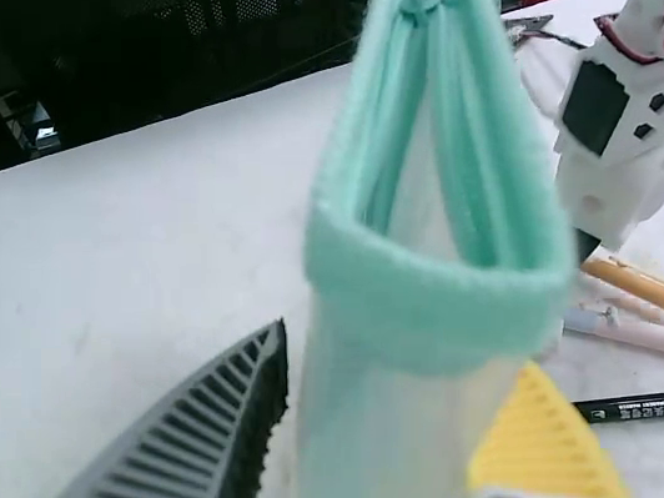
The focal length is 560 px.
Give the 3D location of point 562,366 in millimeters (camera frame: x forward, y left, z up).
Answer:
(277, -111, -56)

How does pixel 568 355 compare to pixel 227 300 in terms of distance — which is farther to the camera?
pixel 227 300

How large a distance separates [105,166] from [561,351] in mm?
344

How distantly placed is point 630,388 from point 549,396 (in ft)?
0.632

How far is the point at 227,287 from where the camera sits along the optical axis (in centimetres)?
33.4

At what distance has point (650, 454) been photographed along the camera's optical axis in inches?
9.62

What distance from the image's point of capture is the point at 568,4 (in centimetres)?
53.7

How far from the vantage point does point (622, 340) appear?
0.930 ft

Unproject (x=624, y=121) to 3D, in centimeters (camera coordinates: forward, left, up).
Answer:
(20.8, -10.7, 4.7)

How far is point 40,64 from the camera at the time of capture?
0.547 m

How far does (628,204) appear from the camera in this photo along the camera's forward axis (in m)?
0.232

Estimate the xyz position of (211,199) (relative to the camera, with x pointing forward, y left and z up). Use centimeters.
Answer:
(39.3, 8.5, 3.5)

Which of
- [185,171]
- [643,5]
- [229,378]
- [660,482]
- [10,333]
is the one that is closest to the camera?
[229,378]

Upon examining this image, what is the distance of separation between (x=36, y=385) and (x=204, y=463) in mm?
255

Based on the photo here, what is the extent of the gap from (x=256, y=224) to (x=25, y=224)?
16.7 cm

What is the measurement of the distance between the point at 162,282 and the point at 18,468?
0.394 feet

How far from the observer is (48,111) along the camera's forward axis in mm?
614

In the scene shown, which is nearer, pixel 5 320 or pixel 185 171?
pixel 5 320

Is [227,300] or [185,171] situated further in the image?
[185,171]

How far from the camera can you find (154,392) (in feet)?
0.950

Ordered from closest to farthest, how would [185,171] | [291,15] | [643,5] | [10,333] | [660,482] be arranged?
[643,5] → [660,482] → [10,333] → [185,171] → [291,15]

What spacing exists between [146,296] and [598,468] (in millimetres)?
290

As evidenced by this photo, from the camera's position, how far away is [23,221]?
0.395 m
